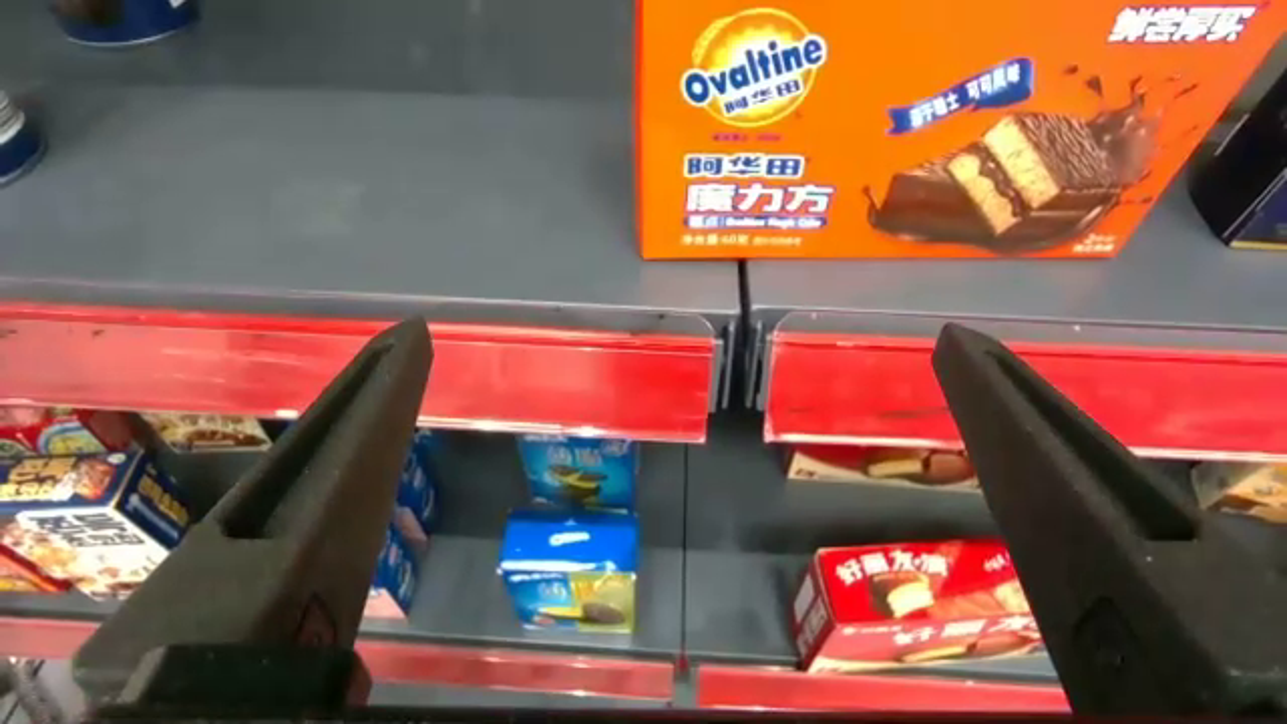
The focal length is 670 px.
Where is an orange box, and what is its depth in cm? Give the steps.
Pixel: (940, 127)
Edges: (638, 128), (1207, 128)
Apparent size = 1207 - 638 = 569 px
Physical size ≈ 17.3 cm
Distance = focal length · physical size / apparent size = 670 · 17.3 / 569 = 20.4 cm
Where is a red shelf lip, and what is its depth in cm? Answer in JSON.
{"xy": [600, 383], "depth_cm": 23.1}
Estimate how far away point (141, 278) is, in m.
0.236
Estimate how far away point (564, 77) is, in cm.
32.3
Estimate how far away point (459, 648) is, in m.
0.541
